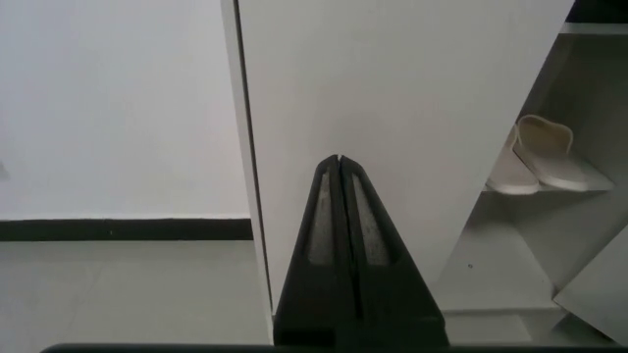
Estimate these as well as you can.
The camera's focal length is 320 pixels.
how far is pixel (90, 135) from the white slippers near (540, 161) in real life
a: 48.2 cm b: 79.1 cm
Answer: b
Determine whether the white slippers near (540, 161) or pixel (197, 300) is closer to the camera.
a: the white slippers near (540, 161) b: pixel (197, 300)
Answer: a
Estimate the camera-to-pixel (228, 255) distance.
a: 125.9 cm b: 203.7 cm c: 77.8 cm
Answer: c
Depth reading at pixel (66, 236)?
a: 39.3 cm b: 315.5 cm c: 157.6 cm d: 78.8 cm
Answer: d
